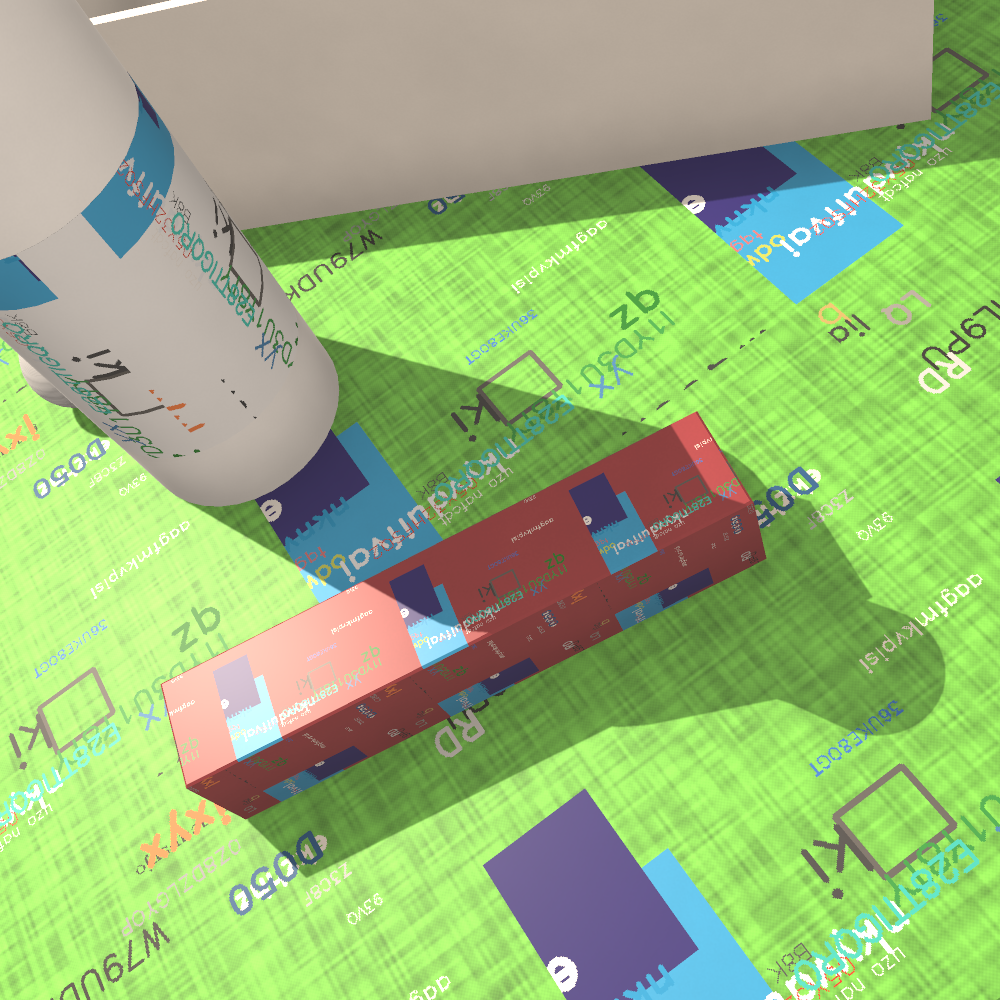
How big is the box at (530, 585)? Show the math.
Real size ≈ 19.9 cm
Opposite edges: (180, 762), (739, 481)
Size in the image = √((739 − 180)² + (762 − 481)²) = 626 px
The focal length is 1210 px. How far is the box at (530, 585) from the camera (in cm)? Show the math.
Depth = focal length × real size ÷ size in the image = 1210 × 19.9 ÷ 626 = 38.5 cm
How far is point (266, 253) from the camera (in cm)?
54.7
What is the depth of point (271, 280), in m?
0.45
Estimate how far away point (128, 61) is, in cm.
47.3
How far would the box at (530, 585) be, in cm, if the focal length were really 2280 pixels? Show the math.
Depth = focal length × real size ÷ size in the image = 2280 × 19.9 ÷ 626 = 72.5 cm
